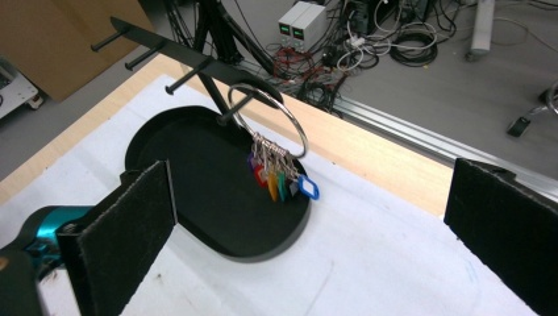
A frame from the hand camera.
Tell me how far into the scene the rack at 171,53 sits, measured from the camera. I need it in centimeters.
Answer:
28.6 cm, roughly.
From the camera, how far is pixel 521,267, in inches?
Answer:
The depth is 2.7 in.
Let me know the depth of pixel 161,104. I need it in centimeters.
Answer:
The depth is 52.0 cm.
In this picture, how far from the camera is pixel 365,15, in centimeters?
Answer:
Somewhere near 144.2 cm.
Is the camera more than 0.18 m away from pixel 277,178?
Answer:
Yes.
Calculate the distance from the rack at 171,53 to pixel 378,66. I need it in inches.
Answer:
approx 51.2 in
